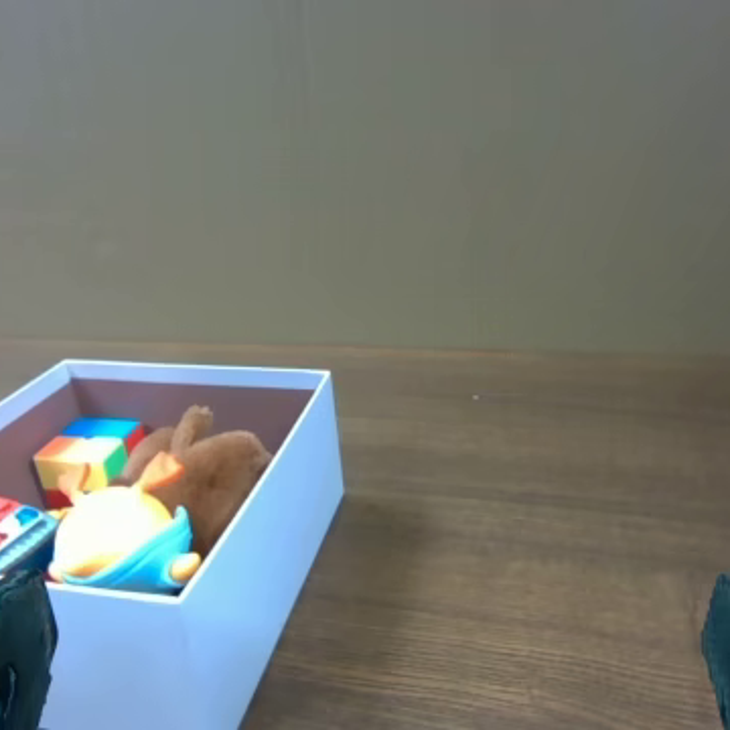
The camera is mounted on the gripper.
How far am I from the box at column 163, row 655, measured at the fingertips? About 18.6 cm.
Lateral offset direction of the brown plush relative to the TCP: left or right? Left, I think.
If we only count the gripper's forward direction, how far is the brown plush from the fingertips? Roughly 20.3 cm.
